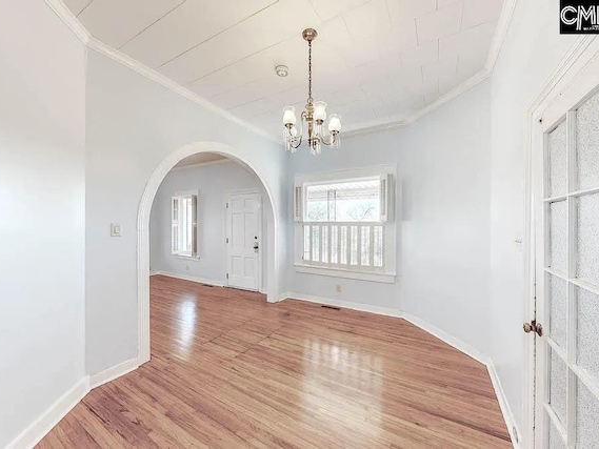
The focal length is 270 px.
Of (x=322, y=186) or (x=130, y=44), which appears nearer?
(x=130, y=44)

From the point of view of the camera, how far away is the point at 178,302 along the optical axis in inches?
182

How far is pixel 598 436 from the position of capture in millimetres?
918

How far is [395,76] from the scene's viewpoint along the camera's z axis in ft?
8.91

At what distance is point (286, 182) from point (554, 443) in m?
4.22

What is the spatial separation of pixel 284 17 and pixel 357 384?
2.91 meters

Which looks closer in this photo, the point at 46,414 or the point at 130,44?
the point at 46,414

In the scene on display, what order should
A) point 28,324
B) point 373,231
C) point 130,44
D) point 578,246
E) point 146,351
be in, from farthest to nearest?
point 373,231 > point 146,351 > point 130,44 > point 28,324 > point 578,246

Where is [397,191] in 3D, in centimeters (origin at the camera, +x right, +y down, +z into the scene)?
(139, -46, 392)

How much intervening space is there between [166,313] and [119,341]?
1.76 meters

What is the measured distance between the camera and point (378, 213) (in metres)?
4.08

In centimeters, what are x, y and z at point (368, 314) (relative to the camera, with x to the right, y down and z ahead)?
(102, 135, 406)

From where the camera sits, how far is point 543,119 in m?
1.37

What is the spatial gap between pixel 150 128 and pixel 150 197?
2.20 feet

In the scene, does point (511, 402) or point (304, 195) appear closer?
point (511, 402)

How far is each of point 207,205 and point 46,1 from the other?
14.9 ft

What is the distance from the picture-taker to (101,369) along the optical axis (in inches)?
86.7

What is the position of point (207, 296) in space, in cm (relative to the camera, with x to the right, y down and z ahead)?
(-175, 136, 504)

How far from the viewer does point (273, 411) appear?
1.95 meters

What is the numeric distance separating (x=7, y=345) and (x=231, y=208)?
4.34 meters

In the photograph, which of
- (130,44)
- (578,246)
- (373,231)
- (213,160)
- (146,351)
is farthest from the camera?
(213,160)

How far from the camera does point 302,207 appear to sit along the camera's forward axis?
463 centimetres

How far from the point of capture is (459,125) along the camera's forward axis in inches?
117
